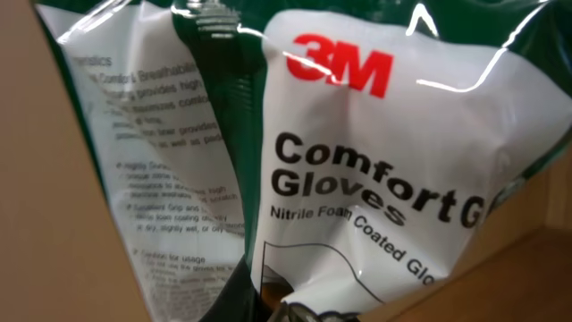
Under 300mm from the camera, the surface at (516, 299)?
No

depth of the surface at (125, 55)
69mm

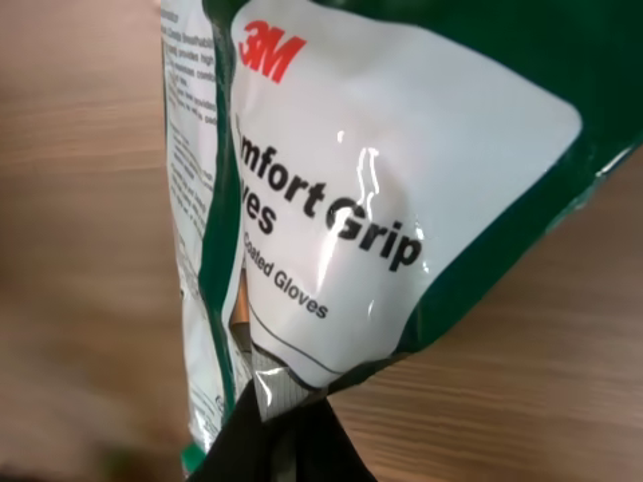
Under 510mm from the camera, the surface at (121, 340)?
Yes

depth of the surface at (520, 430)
275mm

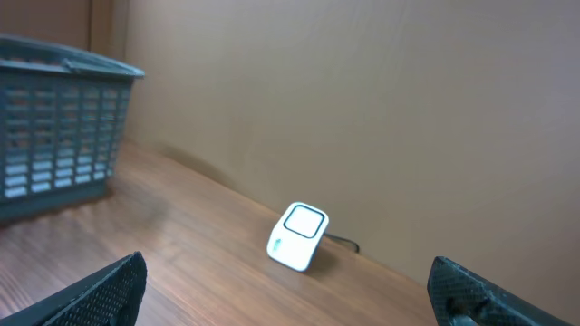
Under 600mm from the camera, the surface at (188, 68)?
No

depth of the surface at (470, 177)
562mm

